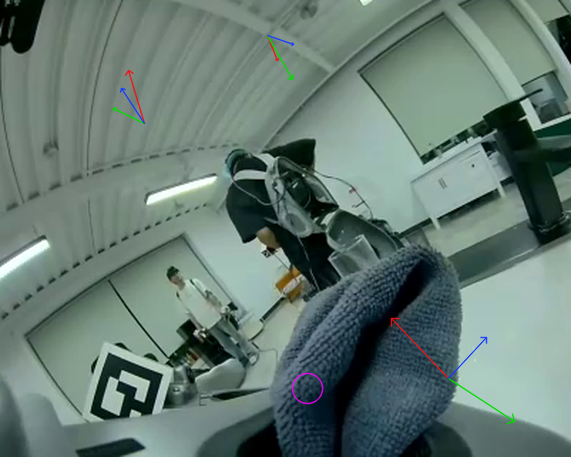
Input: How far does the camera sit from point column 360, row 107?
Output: ~3.02 m
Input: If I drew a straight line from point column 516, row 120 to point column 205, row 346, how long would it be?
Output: ~4.23 m
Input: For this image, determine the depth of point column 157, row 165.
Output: ~2.73 m
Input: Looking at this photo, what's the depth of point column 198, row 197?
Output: ~4.64 m
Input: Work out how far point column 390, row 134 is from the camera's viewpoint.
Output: ~2.90 m
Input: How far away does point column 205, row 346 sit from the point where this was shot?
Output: ~3.39 m
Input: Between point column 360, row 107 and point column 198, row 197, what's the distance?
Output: ~3.50 m
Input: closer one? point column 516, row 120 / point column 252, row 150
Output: Point column 516, row 120
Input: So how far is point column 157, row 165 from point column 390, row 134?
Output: ~3.18 m
